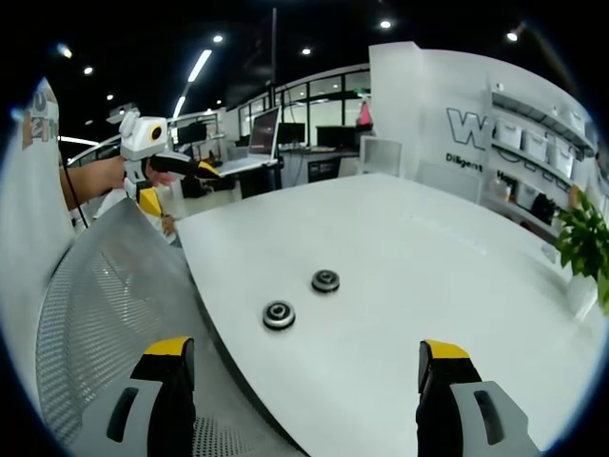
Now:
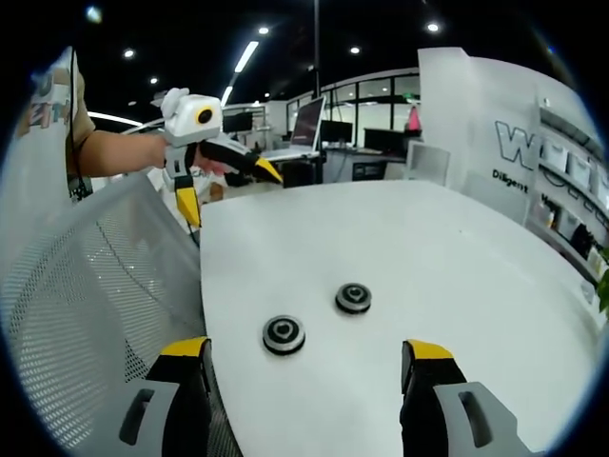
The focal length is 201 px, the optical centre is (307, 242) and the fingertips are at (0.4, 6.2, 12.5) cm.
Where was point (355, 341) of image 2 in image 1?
[333, 312]
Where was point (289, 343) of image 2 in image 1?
[284, 320]
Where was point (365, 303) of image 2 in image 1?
[335, 283]
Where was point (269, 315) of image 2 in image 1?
[265, 301]
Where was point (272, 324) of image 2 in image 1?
[269, 307]
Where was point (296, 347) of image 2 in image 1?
[289, 323]
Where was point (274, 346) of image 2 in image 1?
[272, 323]
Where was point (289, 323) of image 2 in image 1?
[282, 305]
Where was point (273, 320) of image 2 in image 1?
[269, 305]
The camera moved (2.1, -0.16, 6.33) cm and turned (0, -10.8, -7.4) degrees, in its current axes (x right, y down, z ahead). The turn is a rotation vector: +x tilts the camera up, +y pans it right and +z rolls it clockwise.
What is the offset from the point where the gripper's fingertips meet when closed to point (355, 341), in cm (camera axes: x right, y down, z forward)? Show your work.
In image 1: (333, 312)
Lens distortion: too large to triangulate
Depth by eye ~ 18.8 cm
Right of the camera ~ 5.1 cm
Down from the camera ~ 10.3 cm
From the fingertips = (right, down, depth) - fingertips = (5.1, 10.3, 18.8) - (0.4, 6.2, 12.5) = (4.7, 4.1, 6.3) cm
Between the fingers? no
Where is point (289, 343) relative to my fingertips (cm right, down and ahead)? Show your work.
In image 1: (284, 320)
Lens distortion: too large to triangulate
Depth by eye ~ 16.8 cm
Right of the camera ~ -1.6 cm
Down from the camera ~ 9.3 cm
From the fingertips = (right, down, depth) - fingertips = (-1.6, 9.3, 16.8) - (0.4, 6.2, 12.5) = (-2.0, 3.1, 4.3) cm
Between the fingers? no
